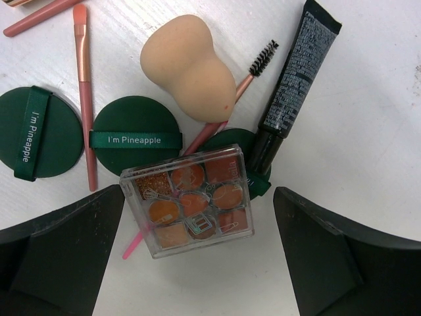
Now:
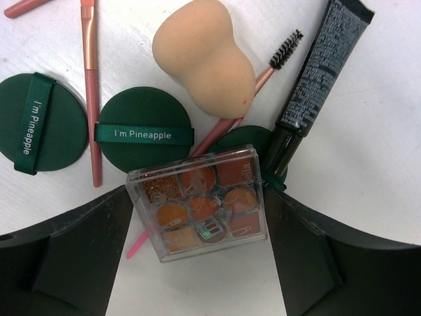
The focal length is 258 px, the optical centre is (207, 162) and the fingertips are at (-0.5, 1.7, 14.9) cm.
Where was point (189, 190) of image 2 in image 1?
[179, 187]
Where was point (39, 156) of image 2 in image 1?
[38, 163]
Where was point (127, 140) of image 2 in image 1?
[120, 146]
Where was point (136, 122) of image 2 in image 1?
[128, 128]
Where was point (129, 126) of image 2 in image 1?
[122, 132]
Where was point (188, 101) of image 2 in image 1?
[175, 108]
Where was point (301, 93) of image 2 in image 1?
[281, 98]
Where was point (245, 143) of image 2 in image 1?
[231, 143]
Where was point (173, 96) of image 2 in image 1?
[161, 104]
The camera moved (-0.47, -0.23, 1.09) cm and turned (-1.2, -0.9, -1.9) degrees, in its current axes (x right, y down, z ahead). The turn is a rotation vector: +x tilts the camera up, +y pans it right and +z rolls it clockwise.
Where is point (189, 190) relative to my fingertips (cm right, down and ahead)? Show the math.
Match in image 1: (179, 187)
Lens distortion: small
With the camera's turn undone = (179, 187) rotated by (1.2, 0.9, 1.9) degrees = (182, 181)
Disparity in y = 181 - 190 = -9 px, too small to triangulate
Depth ≈ 13.0 cm
Right of the camera = (x - centre x) * depth / focal length = (189 - 207) * 13.0 / 258 = -0.9 cm
Down from the camera = (y - centre y) * depth / focal length = (190 - 162) * 13.0 / 258 = 1.4 cm
Offset = (right, down, depth) - fingertips = (-0.9, 1.4, 13.0) - (-0.5, 1.7, 14.9) = (-0.4, -0.3, -1.9) cm
If I closed now, would that point be between the fingertips? maybe
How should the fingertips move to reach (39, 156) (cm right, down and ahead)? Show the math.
Match in image 1: (38, 163)
Lens distortion: small
With the camera's turn undone = (38, 163) rotated by (1.2, 0.9, 1.9) degrees = (44, 152)
Disparity in x = 44 - 39 = 5 px, too small to triangulate
Depth ≈ 14.0 cm
Right of the camera = (x - centre x) * depth / focal length = (39 - 207) * 14.0 / 258 = -9.1 cm
Down from the camera = (y - centre y) * depth / focal length = (156 - 162) * 14.0 / 258 = -0.3 cm
Offset = (right, down, depth) - fingertips = (-9.1, -0.3, 14.0) - (-0.5, 1.7, 14.9) = (-8.6, -2.0, -0.9) cm
If I closed now, would that point be between the fingertips? no
